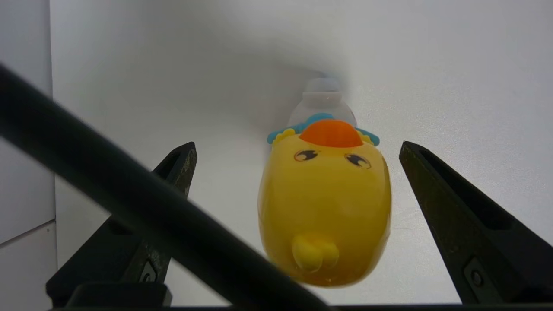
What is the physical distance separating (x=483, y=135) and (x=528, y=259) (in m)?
0.141

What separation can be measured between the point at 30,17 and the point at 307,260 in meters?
0.252

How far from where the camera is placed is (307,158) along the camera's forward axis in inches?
3.61

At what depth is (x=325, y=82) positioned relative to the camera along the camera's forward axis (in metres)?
0.178

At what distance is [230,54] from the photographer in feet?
0.629

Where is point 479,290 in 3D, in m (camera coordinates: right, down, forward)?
(0.056, 0.036, 0.075)

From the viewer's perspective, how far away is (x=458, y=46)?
0.559ft

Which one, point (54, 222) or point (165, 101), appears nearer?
point (165, 101)

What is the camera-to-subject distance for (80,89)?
213 mm

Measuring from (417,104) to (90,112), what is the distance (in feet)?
0.788

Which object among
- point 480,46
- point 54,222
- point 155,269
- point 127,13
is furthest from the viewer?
point 54,222

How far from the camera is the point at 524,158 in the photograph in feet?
0.584

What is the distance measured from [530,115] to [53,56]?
336 mm

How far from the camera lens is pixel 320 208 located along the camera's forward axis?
8.2 cm

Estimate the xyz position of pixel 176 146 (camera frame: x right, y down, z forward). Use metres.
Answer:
(-0.076, -0.008, 0.211)

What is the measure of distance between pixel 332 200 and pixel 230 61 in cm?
14.4

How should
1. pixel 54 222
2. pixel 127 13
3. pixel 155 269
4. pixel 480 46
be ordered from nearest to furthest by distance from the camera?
pixel 155 269, pixel 480 46, pixel 127 13, pixel 54 222

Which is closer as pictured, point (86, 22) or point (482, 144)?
point (482, 144)

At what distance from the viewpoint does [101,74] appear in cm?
20.8

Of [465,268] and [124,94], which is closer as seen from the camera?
[465,268]

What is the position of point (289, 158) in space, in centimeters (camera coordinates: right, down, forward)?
(0.4, 0.0, 9.5)

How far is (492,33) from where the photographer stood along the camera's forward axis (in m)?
0.166

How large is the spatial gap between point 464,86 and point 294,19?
11.6cm
